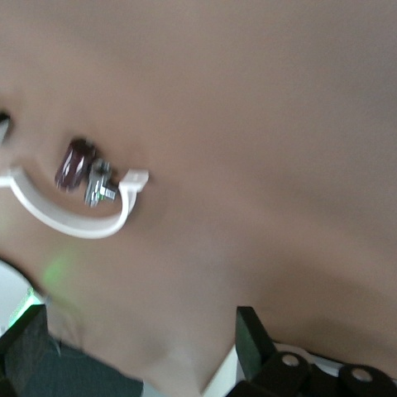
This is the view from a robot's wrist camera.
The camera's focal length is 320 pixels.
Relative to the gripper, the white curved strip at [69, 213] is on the left.
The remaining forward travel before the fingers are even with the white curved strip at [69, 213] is 273 millimeters.
